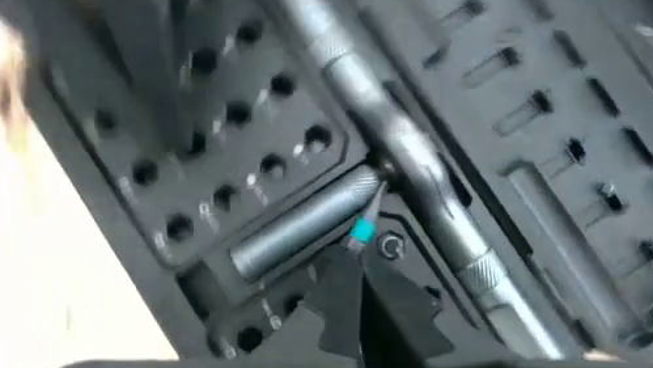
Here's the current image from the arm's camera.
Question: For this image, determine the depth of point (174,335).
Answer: The distance between the lens and point (174,335) is 12.9cm.

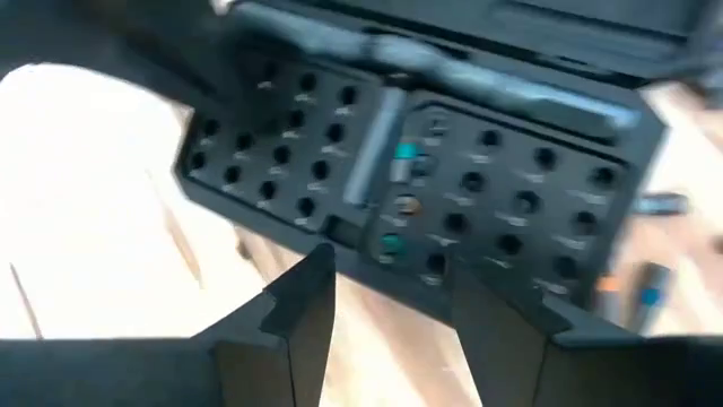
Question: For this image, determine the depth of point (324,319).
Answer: The distance between the lens and point (324,319) is 8.6cm.

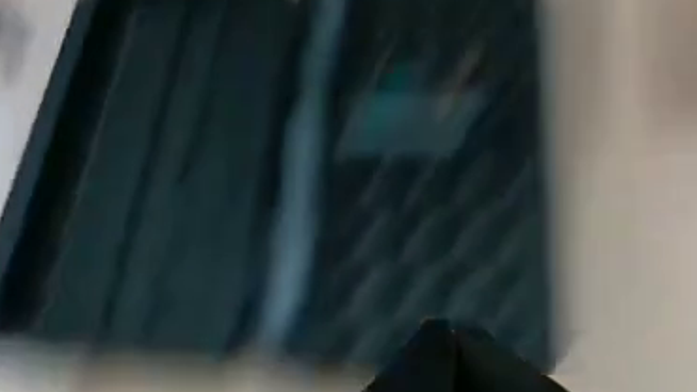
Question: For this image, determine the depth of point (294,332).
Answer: The distance between the lens and point (294,332) is 19.3cm.

